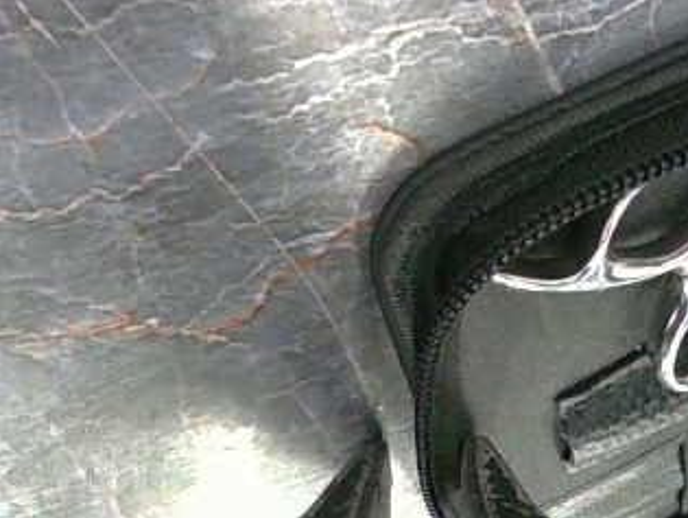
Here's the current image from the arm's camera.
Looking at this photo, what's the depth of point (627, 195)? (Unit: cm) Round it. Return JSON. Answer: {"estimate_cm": 11}
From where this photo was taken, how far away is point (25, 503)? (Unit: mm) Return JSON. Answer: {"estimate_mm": 123}
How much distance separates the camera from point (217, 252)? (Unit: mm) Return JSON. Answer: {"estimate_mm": 110}
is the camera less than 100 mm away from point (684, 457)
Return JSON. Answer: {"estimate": false}
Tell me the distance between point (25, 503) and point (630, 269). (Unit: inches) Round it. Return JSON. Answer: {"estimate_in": 4}
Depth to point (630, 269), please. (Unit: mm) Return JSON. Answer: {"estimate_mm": 123}
